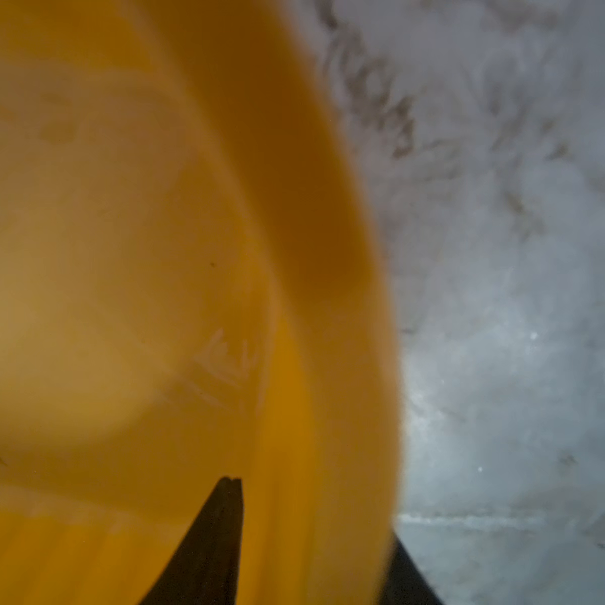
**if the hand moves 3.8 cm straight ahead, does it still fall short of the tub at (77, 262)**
nope

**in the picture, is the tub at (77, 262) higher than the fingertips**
Yep.

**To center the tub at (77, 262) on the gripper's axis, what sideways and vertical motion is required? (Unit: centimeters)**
5.7 cm to the left; 5.6 cm up.

